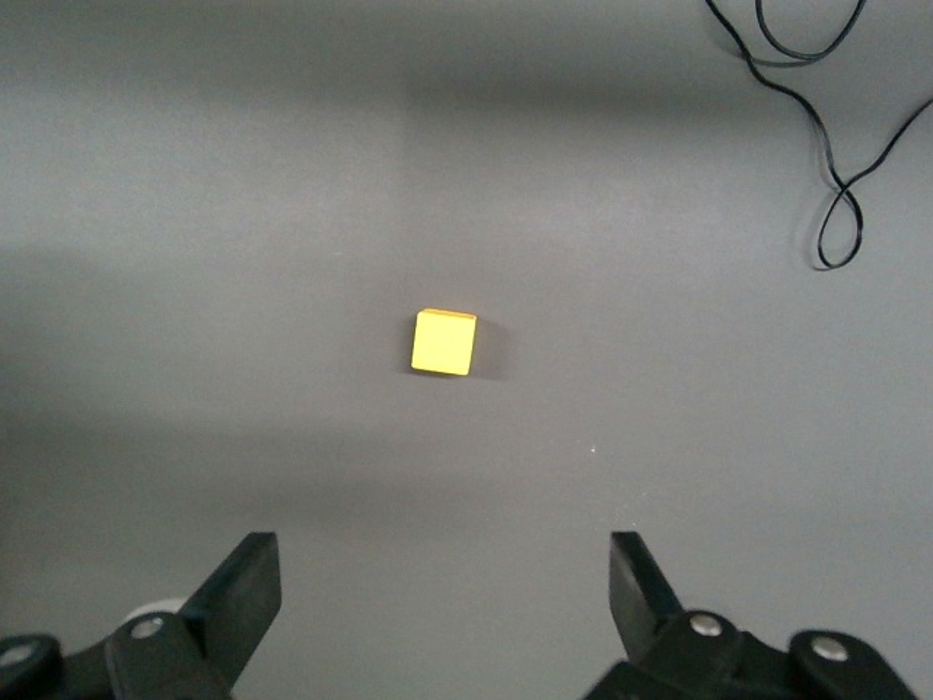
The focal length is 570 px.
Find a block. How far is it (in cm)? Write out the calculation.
Position in the image: (445, 334)
Opposite edges: (439, 373), (447, 310)
Apparent size = √((447 − 439)² + (373 − 310)²) = 64 px
True size ≈ 5.5 cm
Depth = focal length × true size ÷ apparent size = 570 × 5.5 ÷ 64 = 49.0 cm
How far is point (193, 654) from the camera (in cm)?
9.8
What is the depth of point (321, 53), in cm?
51.4
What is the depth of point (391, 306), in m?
0.541
